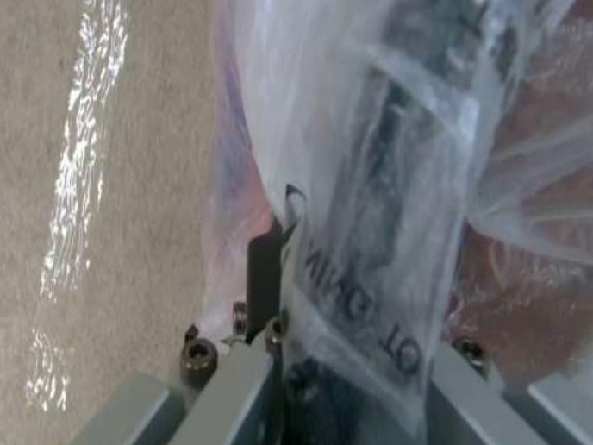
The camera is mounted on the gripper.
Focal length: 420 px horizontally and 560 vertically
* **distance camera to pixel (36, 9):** 14.6 in.
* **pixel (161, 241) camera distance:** 16.8 in.
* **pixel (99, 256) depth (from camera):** 16.2 in.
